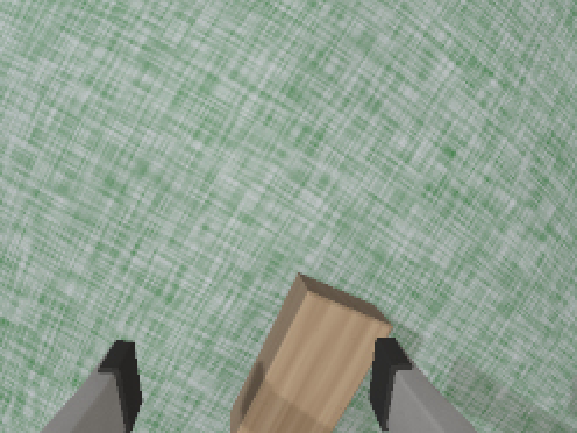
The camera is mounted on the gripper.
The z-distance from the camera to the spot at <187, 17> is 17.3 cm.
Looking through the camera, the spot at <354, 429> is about 21.3 cm away.
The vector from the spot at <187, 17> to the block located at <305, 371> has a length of 15.2 cm.
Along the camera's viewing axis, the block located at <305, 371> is 17.4 cm out.
